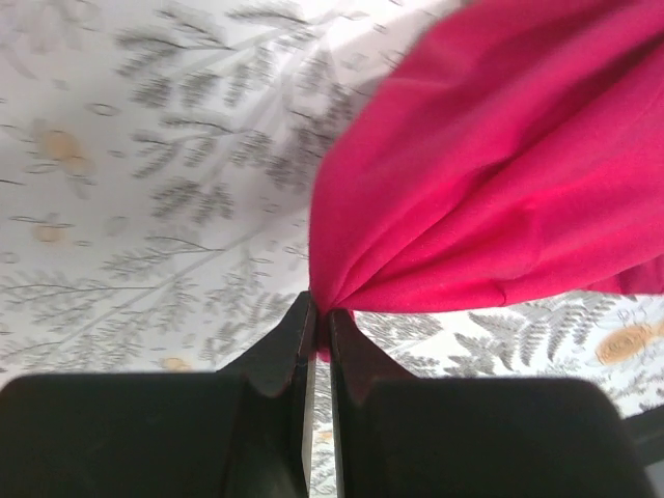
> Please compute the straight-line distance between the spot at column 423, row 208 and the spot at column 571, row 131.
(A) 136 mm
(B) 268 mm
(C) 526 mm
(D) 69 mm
D
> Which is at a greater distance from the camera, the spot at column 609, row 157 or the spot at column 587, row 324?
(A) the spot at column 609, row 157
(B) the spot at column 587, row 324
B
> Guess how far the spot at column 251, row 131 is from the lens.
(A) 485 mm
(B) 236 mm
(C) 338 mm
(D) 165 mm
D
